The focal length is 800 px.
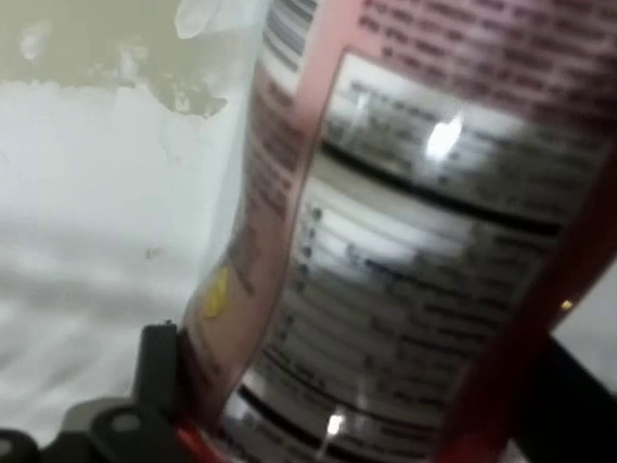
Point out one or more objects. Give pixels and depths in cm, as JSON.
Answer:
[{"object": "red container", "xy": [432, 191], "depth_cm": 10.5}]

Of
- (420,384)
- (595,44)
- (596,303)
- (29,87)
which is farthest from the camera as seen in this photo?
(596,303)

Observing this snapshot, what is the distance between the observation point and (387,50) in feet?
0.332

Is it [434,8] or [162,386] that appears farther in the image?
[162,386]

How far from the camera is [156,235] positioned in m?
0.376

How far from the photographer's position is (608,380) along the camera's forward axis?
472mm

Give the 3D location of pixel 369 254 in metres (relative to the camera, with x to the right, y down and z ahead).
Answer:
(0.008, 0.003, 0.112)

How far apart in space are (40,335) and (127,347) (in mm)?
42

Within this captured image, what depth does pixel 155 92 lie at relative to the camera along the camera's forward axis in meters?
0.363

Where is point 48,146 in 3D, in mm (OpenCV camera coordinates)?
(-119, -39, 352)

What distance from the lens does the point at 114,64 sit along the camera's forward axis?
35.5cm

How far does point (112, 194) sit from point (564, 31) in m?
0.296

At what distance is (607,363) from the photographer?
0.470 m

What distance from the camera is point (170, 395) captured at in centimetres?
12.9

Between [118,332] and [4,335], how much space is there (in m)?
0.054

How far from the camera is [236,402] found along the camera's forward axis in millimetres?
132

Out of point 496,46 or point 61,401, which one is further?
point 61,401
